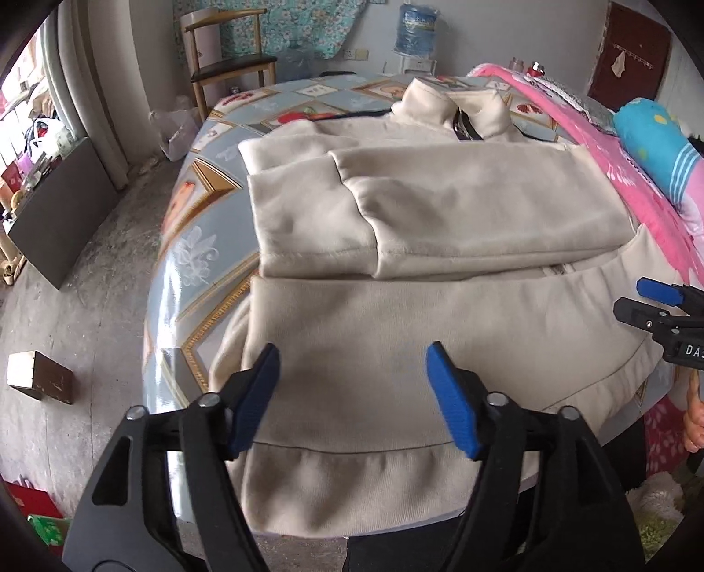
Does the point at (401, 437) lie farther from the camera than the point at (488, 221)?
No
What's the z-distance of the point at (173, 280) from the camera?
17.0 cm
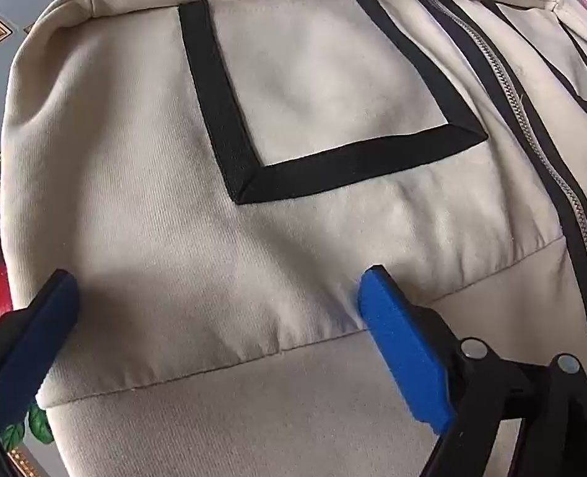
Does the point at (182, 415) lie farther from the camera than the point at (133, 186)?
No
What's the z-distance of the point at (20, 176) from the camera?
11.1 cm
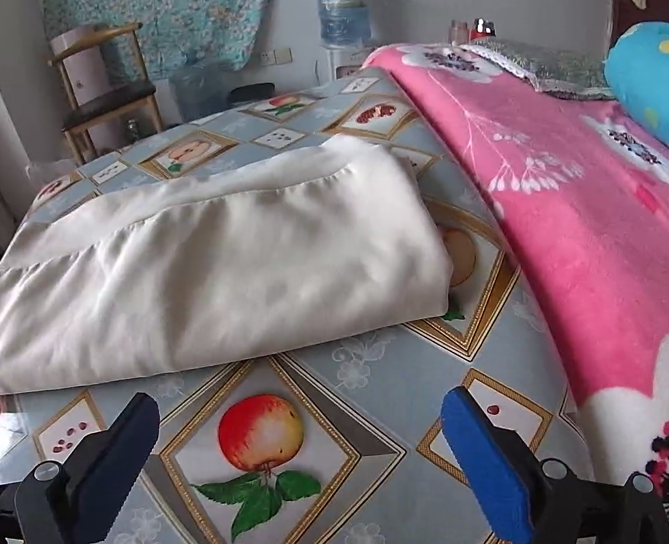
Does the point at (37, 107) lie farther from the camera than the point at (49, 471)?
Yes
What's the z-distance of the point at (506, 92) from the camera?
57.0 cm
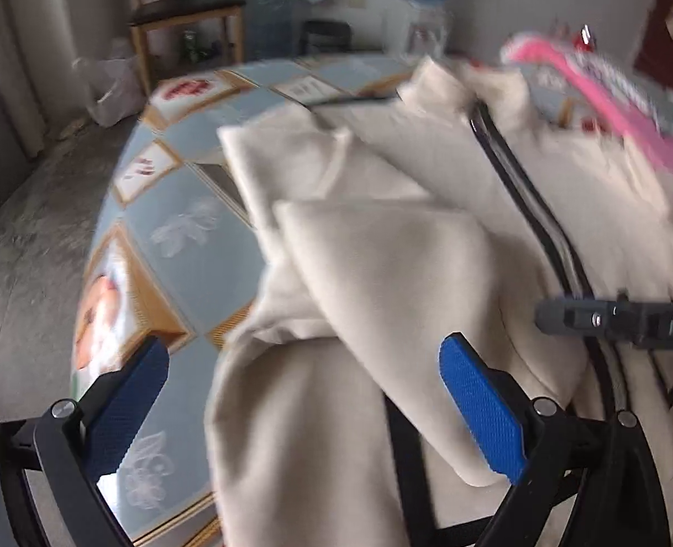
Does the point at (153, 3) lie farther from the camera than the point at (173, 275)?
Yes
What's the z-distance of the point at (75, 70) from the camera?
80.1 cm
